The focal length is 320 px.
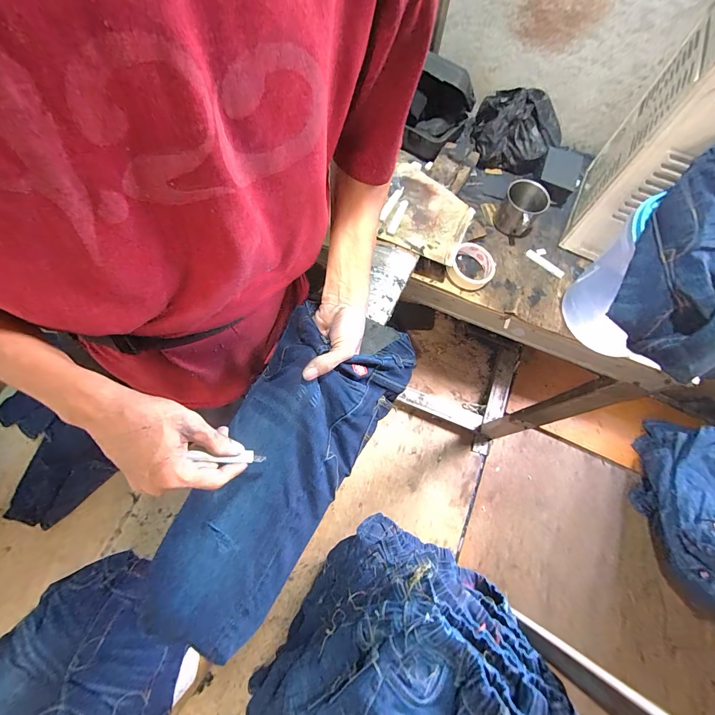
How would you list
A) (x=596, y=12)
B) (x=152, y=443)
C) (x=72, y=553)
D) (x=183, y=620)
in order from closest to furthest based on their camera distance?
(x=152, y=443) → (x=183, y=620) → (x=596, y=12) → (x=72, y=553)

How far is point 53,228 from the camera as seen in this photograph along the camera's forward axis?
0.21m

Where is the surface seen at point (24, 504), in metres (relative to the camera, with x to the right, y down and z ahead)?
(-1.358, 0.598, 1.313)

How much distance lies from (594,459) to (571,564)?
42.7 centimetres

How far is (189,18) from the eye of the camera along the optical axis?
157 millimetres

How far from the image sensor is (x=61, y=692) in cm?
64.8

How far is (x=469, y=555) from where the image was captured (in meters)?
1.24

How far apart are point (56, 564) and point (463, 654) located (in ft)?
5.01

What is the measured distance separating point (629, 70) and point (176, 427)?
3.711 ft

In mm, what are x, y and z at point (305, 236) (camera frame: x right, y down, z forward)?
(-58, -136, 361)

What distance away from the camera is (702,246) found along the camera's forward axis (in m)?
0.39

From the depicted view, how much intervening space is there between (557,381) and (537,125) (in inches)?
37.19

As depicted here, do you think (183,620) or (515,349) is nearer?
(183,620)

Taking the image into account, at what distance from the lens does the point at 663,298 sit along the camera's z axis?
1.310 feet

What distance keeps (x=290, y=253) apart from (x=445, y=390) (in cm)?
122.0

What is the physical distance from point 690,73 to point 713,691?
75.61 inches

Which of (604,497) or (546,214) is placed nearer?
(546,214)

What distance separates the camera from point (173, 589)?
0.40m

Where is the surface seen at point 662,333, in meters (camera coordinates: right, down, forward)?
(0.391, -0.031, 0.412)

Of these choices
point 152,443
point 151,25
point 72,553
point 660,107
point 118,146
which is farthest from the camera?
point 72,553

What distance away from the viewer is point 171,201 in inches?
8.82

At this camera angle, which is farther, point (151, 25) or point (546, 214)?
point (546, 214)

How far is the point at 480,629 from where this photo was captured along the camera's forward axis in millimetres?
537
